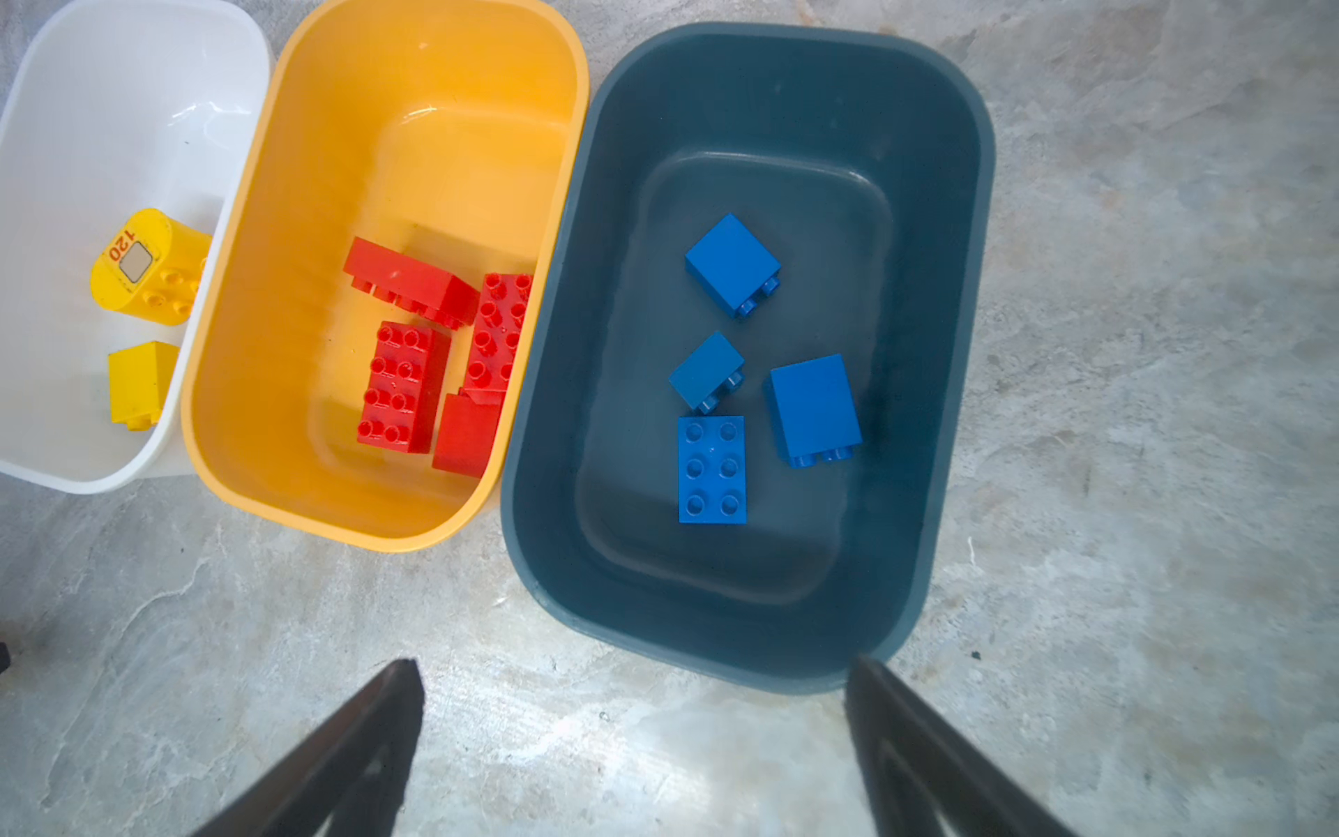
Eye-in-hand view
<question>Would you say the blue brick @ <811, 402> is wider than 2 inches?</question>
<answer>No.</answer>
<question>Is the blue lego @ <732, 263> too wide to fit in a gripper that opens to 3 inches?</question>
<answer>No.</answer>
<question>the move from the blue brick @ <811, 402> to the teal container @ <820, 132> in camera left/right, up/down, forward/back? Give it in inches. A rough figure will do. Use signs: + is right and up and forward.</question>
<answer>1, 5, 1</answer>
<question>Hey, the place where the blue brick @ <811, 402> is: how would the blue lego @ <732, 263> have to move to get there, in the camera's left/right, up/down and forward/back? Give it in inches. A rough figure will do. Count right and up and forward as positive.</question>
<answer>1, -3, -1</answer>
